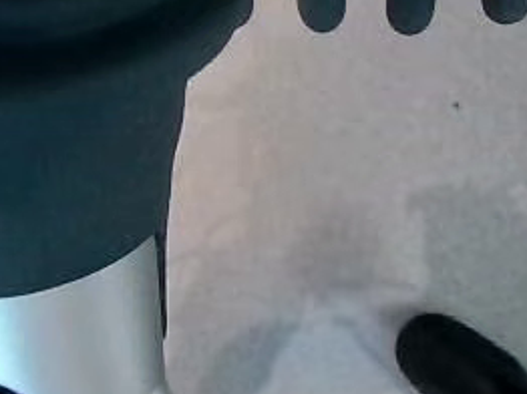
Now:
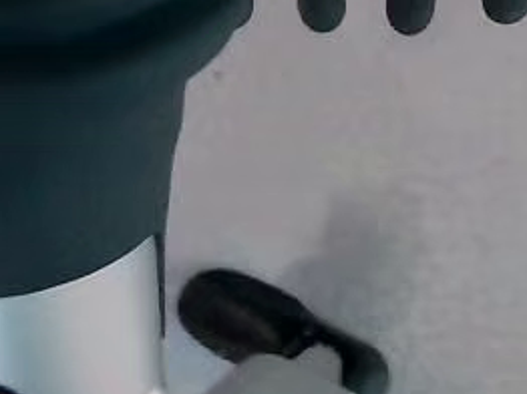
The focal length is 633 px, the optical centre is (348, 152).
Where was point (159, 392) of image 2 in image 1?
on the gripper
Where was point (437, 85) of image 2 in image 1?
out of view
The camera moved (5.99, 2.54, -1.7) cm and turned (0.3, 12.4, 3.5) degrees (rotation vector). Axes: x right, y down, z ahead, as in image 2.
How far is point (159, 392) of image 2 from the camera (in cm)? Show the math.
Match in image 1: it moves with the camera, so can't triangulate
Depth by eye ≈ 12.2 cm
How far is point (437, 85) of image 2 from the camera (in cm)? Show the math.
Match in image 1: out of view, so can't triangulate
Depth by eye ≈ 59.5 cm
